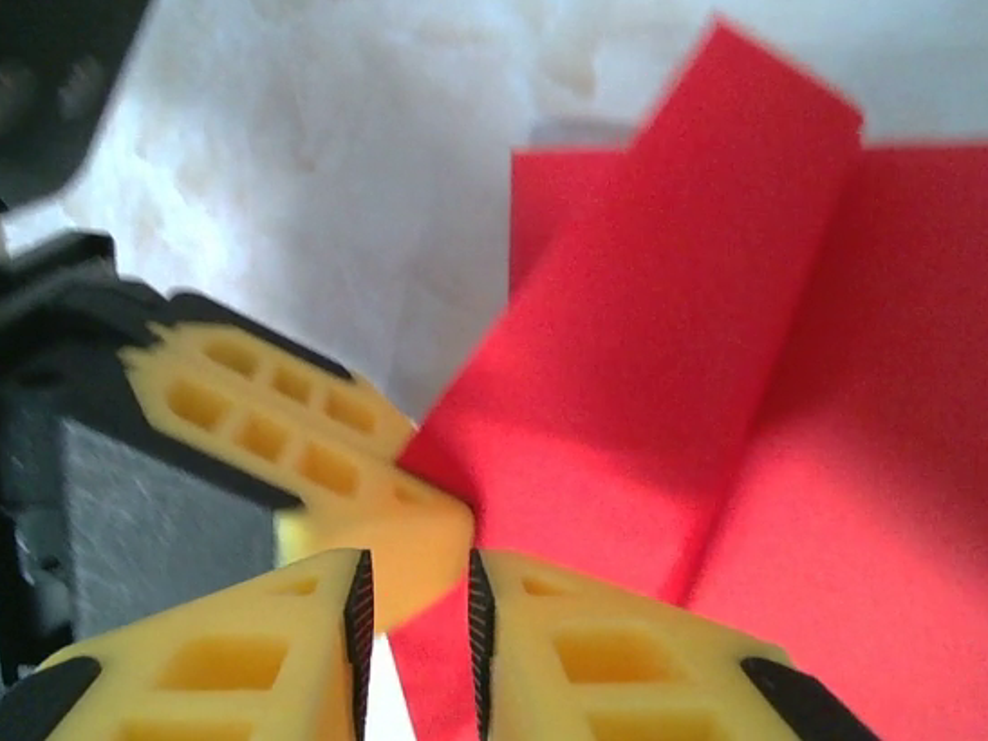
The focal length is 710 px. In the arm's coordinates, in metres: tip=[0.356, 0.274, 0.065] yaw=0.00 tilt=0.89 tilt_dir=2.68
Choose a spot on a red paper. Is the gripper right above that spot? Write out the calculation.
Red paper: pixel (587, 432)
Going straight down, the gripper lands at: (583, 513)
Gap right in the picture ≈ 0.003 m
Gap up in the picture ≈ 0.015 m
Picture right, in the arm's axes = (cos(yaw), sin(yaw)) = (cos(0.00), sin(0.00)) = (1.000, 0.000)
Picture up, in the arm's axes = (-sin(yaw), cos(yaw)) = (0.000, 1.000)
Move = gap right * picture right + gap up * picture up = 0.003 * (1.000, 0.000) + 0.015 * (0.000, 1.000) = (0.003, 0.015) m
Goal = tip + move = (0.356, 0.274) + (0.003, 0.015) = (0.359, 0.289) m
Distance to move = sqrt(0.003^2 + 0.015^2) = 0.015 m
Lined up (within 0.02 m)? 0.015 < 0.02, so yes
